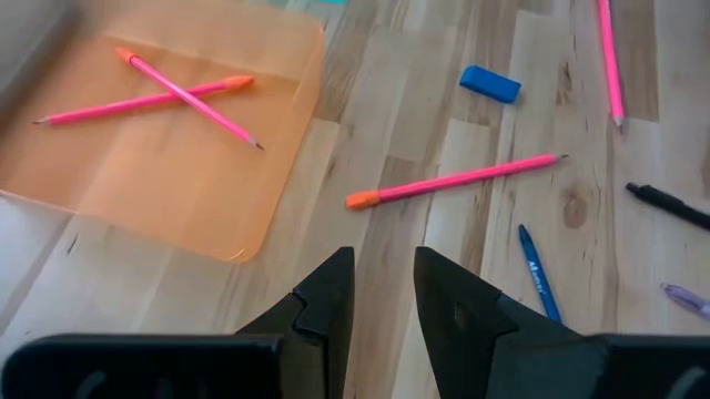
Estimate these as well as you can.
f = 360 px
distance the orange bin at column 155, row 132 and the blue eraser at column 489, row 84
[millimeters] Estimated: 285 millimeters.
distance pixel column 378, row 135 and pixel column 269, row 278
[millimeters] Estimated: 143 millimeters.
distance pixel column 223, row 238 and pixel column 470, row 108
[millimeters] Estimated: 228 millimeters.
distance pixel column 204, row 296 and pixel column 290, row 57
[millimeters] Estimated: 214 millimeters.
